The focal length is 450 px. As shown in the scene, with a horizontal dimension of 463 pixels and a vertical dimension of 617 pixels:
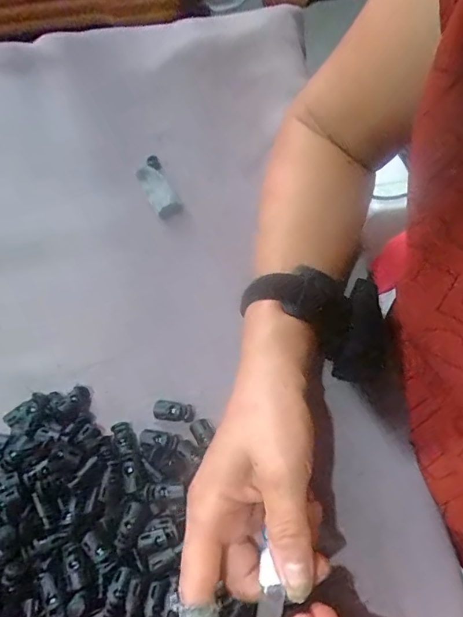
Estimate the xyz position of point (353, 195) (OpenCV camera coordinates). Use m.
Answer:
(0.089, -0.083, 0.329)

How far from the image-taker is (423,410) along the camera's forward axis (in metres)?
0.298

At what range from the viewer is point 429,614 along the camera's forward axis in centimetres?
27.7

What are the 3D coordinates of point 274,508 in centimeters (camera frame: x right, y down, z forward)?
(2.1, 9.9, 22.3)

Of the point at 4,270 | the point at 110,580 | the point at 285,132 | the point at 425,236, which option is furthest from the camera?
the point at 4,270

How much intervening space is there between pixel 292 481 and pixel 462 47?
207 mm

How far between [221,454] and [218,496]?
0.82 inches

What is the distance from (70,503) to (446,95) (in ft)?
1.027

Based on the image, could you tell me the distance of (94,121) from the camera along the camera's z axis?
561 millimetres

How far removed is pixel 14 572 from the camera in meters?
0.278

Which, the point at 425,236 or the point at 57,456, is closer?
the point at 425,236

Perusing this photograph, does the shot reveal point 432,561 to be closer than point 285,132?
Yes

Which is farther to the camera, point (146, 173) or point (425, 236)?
point (146, 173)

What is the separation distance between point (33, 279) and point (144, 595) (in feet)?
0.839

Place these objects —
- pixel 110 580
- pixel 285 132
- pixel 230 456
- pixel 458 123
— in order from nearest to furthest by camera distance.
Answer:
pixel 458 123 → pixel 230 456 → pixel 110 580 → pixel 285 132

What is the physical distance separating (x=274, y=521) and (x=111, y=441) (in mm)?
149

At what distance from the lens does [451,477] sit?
286 millimetres

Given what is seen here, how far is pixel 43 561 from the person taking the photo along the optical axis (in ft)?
0.932

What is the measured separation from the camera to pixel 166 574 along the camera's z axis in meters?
0.278

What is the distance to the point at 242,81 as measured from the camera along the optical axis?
0.441m

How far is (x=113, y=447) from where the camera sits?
32.0 centimetres

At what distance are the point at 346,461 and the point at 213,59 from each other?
1.244 ft

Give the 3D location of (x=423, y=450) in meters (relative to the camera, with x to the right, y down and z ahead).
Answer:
(0.128, 0.095, 0.299)
